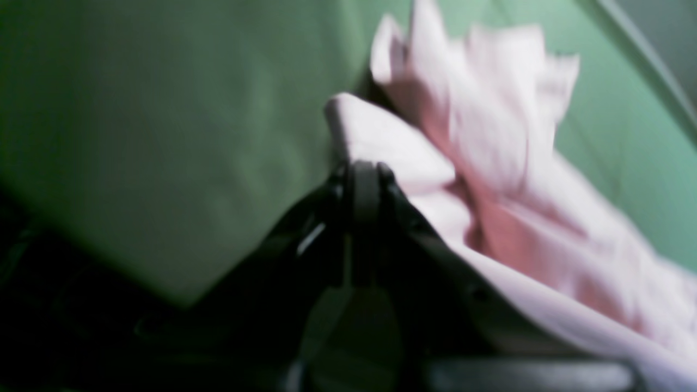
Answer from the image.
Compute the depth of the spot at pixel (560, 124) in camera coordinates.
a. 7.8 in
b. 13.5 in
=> b. 13.5 in
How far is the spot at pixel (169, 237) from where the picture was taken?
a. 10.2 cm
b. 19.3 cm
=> b. 19.3 cm
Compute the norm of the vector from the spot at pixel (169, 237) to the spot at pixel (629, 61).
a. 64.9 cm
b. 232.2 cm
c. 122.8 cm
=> a. 64.9 cm
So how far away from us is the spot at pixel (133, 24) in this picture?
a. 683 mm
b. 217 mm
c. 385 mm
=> b. 217 mm
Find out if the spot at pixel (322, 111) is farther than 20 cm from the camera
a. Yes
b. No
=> a. Yes
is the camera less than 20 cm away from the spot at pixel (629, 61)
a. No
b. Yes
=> a. No
